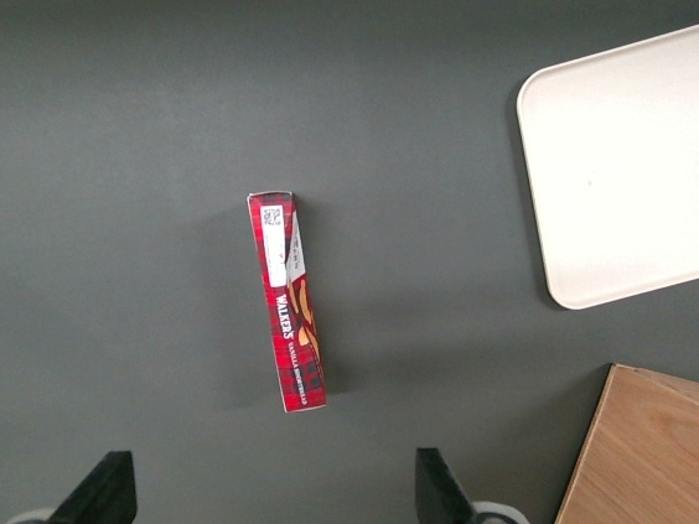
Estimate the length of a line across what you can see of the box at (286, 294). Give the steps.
Physical size: about 20.9 cm
Opposite edges: (269, 192), (306, 409)
Size in pixels = sqrt((306 - 269)^2 + (409 - 192)^2) = 220 px
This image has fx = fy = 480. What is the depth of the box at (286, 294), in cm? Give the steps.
Depth = focal length * physical size / size in pixels = 480 * 20.9 / 220 = 45.6 cm
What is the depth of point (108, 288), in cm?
54.4
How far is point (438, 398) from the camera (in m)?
0.574
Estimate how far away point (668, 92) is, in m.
0.506
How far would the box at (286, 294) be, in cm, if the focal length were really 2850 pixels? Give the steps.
Depth = focal length * physical size / size in pixels = 2850 * 20.9 / 220 = 270.7 cm
